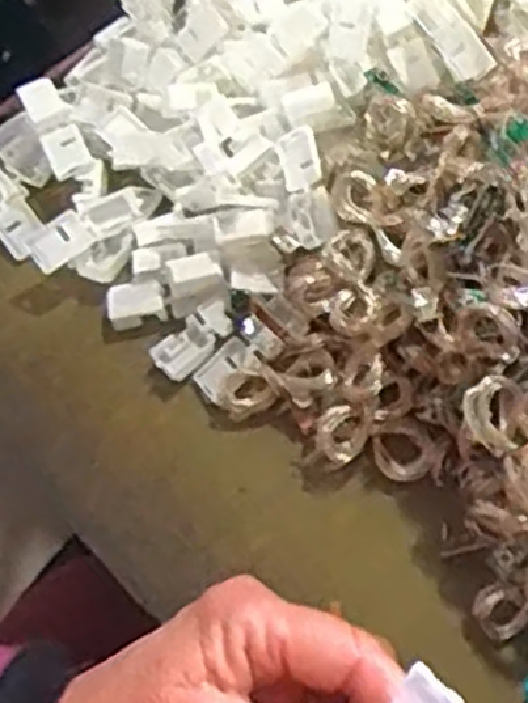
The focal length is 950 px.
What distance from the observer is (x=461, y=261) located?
389 millimetres

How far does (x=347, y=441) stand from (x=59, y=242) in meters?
0.164

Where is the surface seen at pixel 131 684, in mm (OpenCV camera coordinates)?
(-40, 103, 329)

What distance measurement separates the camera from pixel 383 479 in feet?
1.368

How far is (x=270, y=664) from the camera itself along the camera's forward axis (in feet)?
1.093

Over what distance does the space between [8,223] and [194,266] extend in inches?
4.09

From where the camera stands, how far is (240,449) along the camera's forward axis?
1.428 ft

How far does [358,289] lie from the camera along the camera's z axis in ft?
1.371

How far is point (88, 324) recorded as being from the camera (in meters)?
0.467

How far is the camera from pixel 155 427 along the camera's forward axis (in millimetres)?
446

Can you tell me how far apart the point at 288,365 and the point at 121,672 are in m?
0.147

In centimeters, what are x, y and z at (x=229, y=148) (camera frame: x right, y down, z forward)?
(-1.6, -9.9, 46.3)

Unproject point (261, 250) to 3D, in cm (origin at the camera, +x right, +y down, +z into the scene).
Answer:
(-0.1, -4.7, 44.3)

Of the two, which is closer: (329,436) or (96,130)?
(329,436)

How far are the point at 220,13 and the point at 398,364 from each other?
202 millimetres

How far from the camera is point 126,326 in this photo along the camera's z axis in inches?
18.14

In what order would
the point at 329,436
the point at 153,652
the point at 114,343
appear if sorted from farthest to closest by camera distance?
the point at 114,343 > the point at 329,436 > the point at 153,652

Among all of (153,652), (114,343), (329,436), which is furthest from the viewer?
(114,343)

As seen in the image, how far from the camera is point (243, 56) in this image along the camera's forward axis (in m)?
0.466

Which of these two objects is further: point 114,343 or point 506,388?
point 114,343

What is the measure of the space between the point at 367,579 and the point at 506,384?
0.333ft

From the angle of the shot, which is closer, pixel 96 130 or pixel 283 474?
pixel 283 474

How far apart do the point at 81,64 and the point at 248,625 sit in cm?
30.6
